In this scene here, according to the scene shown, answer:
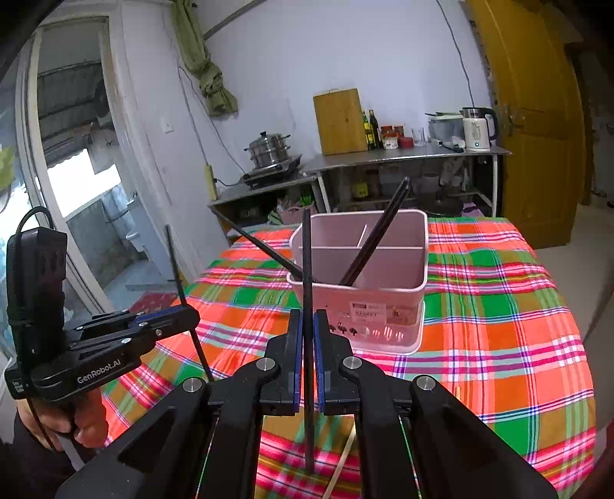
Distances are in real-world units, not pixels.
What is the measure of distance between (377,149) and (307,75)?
719 mm

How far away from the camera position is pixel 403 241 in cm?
26.3

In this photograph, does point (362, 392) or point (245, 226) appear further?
point (245, 226)

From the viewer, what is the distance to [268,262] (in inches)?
20.36

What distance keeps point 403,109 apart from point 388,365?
1580mm

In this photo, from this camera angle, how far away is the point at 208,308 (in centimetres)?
43.0

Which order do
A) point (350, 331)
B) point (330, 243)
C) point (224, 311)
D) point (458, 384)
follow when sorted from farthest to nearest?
1. point (224, 311)
2. point (330, 243)
3. point (350, 331)
4. point (458, 384)

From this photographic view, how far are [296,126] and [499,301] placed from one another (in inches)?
64.65

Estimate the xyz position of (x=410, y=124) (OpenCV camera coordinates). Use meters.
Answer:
(0.696, -0.884, 1.280)

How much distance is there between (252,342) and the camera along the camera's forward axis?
13.04 inches

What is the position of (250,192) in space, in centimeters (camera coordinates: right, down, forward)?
(-32.3, -38.7, 133.7)

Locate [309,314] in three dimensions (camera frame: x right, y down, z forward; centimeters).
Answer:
(0.2, 2.8, 11.3)

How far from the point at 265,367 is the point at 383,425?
4.5cm

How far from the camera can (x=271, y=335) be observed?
1.100ft

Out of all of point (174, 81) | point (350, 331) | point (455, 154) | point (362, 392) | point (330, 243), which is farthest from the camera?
point (174, 81)

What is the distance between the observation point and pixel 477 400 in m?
0.162

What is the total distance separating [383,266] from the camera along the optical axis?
0.242 m

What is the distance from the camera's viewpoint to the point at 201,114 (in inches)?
51.48

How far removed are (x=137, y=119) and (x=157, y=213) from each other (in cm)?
59.5

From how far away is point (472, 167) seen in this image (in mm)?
1218

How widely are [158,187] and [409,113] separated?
1.625 metres

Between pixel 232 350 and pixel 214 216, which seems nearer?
pixel 232 350

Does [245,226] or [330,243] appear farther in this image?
[245,226]
